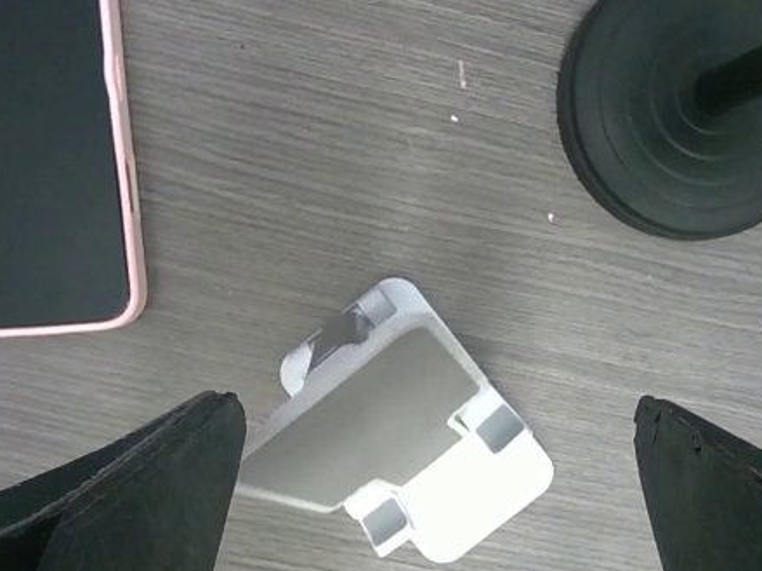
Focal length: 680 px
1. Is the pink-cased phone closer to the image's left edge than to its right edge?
Yes
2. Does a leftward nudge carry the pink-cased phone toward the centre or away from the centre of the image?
Away from the centre
